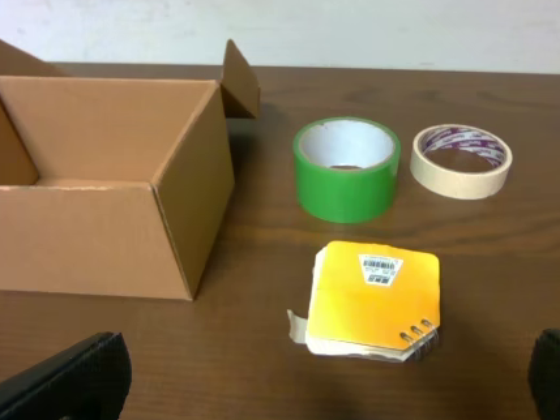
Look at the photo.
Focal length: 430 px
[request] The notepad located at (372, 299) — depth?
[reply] Estimated at 266 mm.
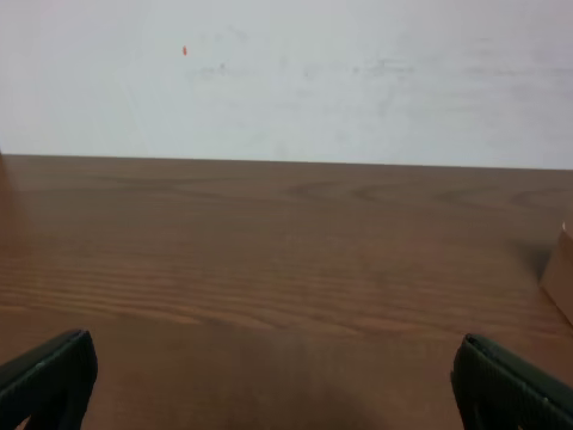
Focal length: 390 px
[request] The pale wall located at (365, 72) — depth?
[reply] Estimated at 559 mm.
